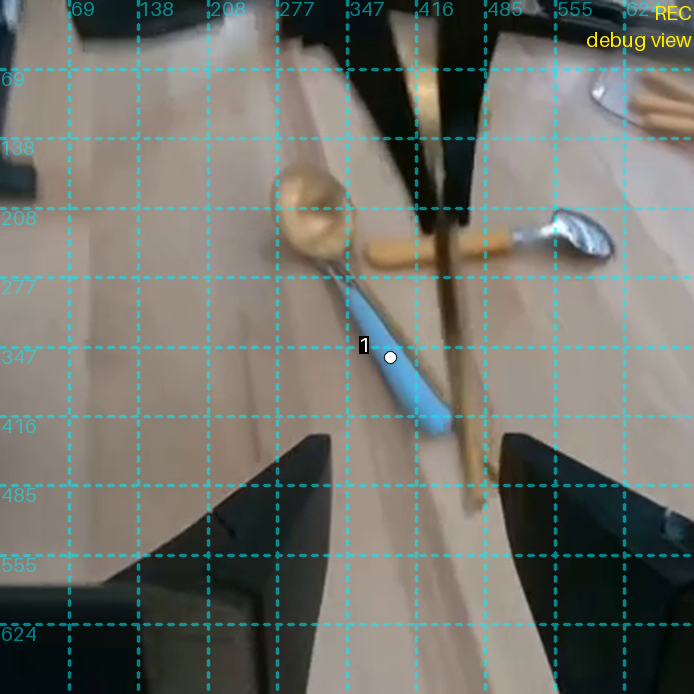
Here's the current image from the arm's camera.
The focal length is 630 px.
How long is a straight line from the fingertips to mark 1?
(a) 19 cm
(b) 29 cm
a
